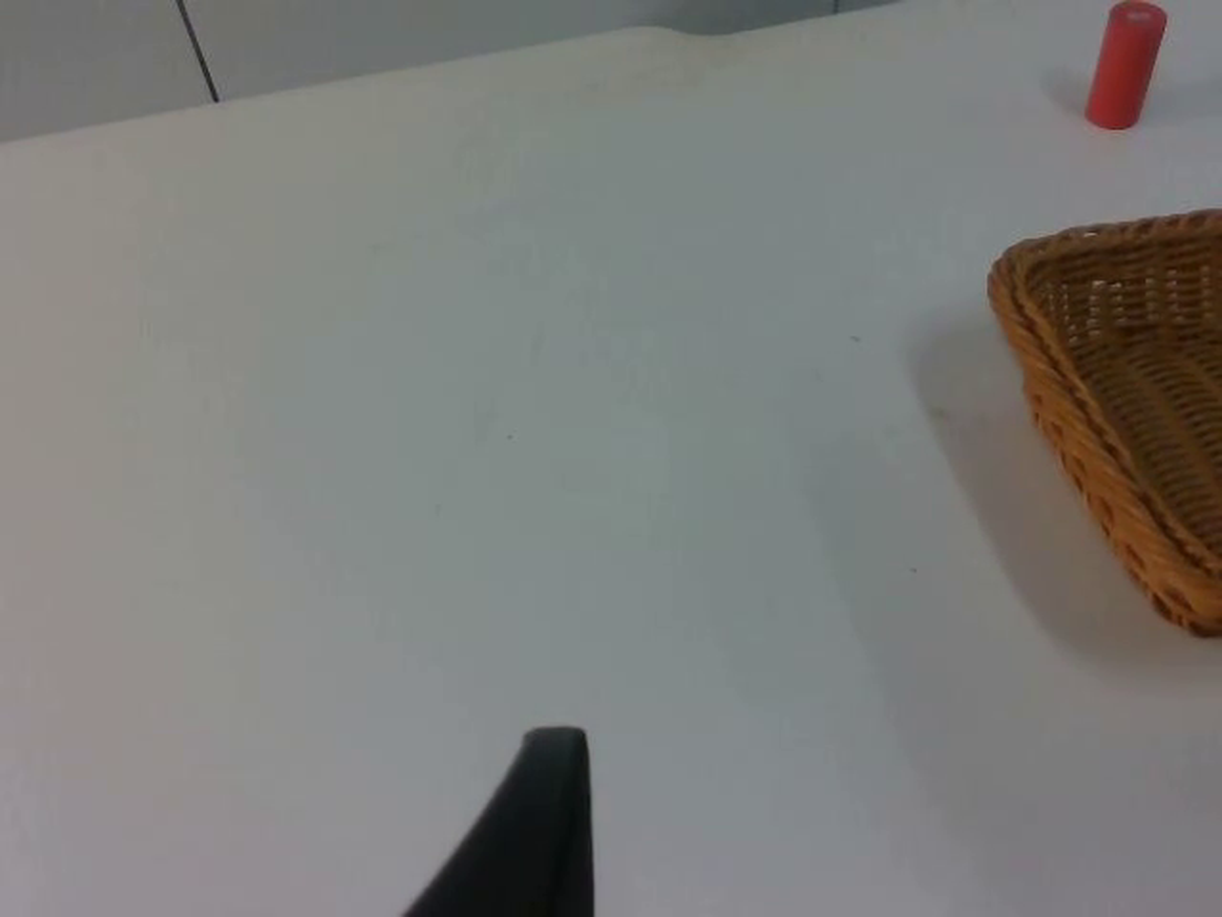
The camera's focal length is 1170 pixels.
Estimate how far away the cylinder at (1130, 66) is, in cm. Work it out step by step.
True size ≈ 2.9 cm
Edges: (1098, 58), (1152, 72)
Size in pixels = √((1152 − 1098)² + (72 − 58)²) = 56 px
Depth = focal length × true size / size in pixels = 1170 × 2.9 / 56 = 60.6 cm
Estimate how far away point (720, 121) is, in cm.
70.4
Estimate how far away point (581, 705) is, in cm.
45.0
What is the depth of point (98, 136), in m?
0.733
